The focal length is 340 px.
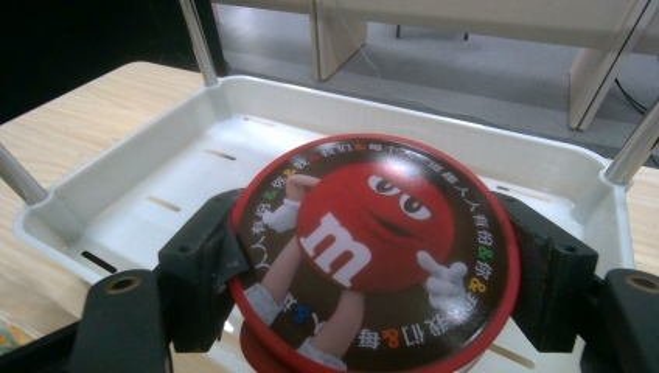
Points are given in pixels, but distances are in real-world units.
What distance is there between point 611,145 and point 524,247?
1.749 meters

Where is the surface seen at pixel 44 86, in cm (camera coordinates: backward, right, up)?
(-99.1, -84.1, 29.6)

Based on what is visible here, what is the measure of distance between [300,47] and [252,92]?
2066 millimetres

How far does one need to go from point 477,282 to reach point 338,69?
2021 mm

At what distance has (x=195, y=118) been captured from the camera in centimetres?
30.5

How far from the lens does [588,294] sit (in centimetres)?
6.8

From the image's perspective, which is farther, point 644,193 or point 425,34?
point 425,34

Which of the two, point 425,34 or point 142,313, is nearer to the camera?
point 142,313

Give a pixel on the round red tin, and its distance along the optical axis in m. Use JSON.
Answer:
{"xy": [370, 252], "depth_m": 0.075}

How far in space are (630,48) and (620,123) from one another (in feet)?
1.385

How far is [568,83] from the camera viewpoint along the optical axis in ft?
5.787

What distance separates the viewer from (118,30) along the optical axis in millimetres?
1146

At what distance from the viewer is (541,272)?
7.2 centimetres

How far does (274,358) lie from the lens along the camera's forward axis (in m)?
0.065

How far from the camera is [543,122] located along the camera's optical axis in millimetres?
1534

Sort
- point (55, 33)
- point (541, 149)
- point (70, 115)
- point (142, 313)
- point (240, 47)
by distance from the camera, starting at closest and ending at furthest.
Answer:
point (142, 313) < point (541, 149) < point (70, 115) < point (55, 33) < point (240, 47)

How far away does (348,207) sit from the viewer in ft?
0.272

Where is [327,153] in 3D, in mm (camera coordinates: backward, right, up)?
(-94, 0, 9)
